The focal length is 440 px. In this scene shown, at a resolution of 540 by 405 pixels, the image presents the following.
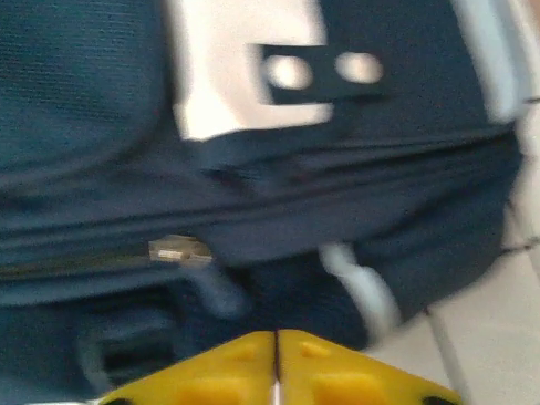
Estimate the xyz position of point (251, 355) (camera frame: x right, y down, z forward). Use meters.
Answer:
(-0.003, 0.028, 0.079)

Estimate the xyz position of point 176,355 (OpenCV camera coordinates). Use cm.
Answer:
(-3.5, 5.8, 16.5)

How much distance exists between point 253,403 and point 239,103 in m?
0.12

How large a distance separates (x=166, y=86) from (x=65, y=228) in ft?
0.19

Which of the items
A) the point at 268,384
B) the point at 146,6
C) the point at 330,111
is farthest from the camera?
the point at 330,111

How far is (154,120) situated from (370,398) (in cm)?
10.8

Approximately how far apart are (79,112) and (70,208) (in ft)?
0.10

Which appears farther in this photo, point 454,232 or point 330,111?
point 454,232

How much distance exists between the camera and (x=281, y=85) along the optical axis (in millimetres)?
168

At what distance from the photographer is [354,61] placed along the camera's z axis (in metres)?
0.19

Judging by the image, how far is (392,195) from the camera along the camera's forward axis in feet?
0.65

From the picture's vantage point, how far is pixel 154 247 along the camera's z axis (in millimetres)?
159

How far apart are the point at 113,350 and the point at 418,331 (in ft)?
0.61

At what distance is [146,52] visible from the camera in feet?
0.47

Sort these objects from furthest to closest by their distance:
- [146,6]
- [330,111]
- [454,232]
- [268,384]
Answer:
[454,232], [330,111], [146,6], [268,384]

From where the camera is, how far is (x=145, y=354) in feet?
0.53

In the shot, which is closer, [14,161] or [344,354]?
[344,354]

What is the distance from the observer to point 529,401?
0.933 feet

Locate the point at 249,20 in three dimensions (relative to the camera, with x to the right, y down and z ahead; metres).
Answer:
(-0.008, -0.071, 0.167)

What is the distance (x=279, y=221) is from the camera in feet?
0.58

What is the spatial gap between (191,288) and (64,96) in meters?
0.08

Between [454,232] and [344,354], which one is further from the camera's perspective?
[454,232]

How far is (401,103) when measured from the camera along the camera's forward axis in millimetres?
201
